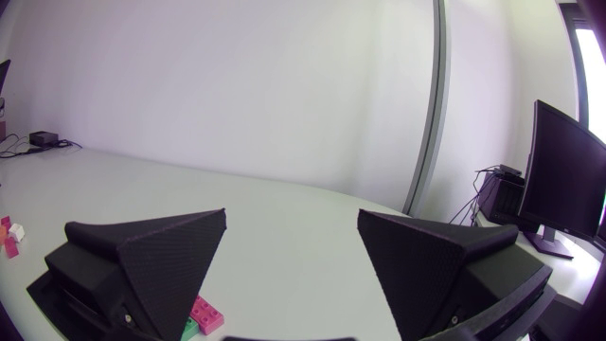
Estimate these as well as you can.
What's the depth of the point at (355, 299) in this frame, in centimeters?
27.2cm
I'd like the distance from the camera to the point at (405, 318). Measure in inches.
2.4in
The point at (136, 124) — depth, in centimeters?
68.2cm
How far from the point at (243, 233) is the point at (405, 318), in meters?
0.394m
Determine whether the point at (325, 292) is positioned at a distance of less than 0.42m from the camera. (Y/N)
Y
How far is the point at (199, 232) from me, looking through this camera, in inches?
3.2in
